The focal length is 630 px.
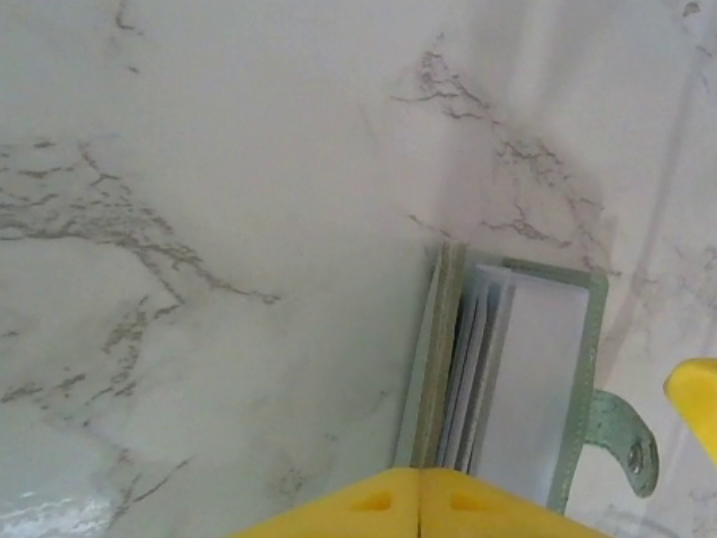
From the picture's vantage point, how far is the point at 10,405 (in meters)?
0.11

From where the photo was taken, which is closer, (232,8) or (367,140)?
(232,8)

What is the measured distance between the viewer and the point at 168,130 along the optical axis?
117 mm

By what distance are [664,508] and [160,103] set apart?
0.30 meters

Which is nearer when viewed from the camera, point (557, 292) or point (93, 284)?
point (93, 284)

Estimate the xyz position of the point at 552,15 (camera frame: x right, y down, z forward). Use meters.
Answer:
(0.057, -0.074, 0.182)

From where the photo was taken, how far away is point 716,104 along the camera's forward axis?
0.26 meters

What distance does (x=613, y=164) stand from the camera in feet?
0.70

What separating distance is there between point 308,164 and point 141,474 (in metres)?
0.07

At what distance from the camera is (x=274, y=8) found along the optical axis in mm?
127

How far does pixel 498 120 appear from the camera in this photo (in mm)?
173

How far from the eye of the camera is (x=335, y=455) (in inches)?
5.96

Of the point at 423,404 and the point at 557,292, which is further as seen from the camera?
the point at 557,292

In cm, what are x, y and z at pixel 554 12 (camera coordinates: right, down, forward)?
(5.7, -7.5, 18.2)

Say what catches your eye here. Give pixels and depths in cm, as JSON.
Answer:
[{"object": "holder", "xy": [527, 361], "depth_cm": 17.6}]

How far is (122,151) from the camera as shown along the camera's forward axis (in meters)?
0.11

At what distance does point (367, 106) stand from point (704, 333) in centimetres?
23.7

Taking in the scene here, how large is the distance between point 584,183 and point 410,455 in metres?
0.11
